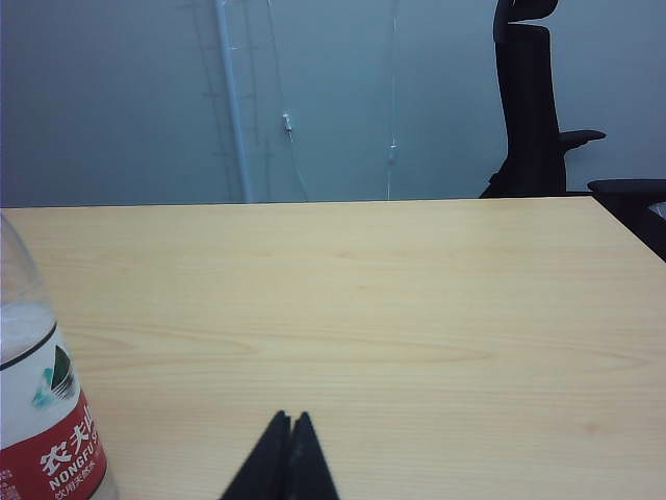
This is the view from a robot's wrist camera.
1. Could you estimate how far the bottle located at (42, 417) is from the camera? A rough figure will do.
20 centimeters
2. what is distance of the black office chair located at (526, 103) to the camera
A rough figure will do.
115 centimeters
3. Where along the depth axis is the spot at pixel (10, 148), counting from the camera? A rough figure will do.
196 centimeters
